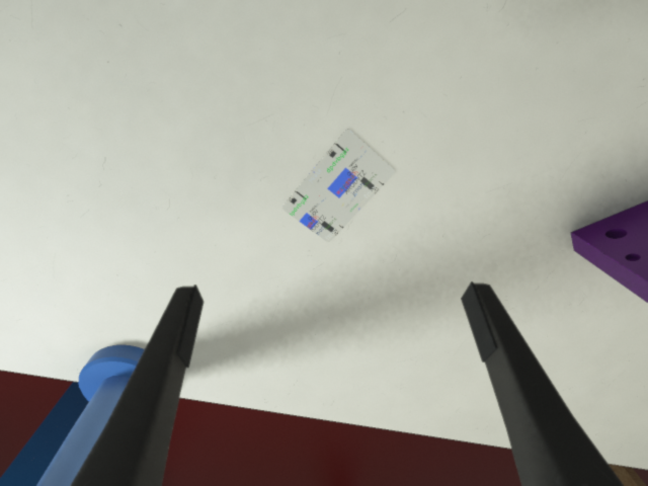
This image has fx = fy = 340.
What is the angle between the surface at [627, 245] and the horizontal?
~90 degrees
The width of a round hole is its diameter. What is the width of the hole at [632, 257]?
~1 cm
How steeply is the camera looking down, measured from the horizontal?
~63 degrees
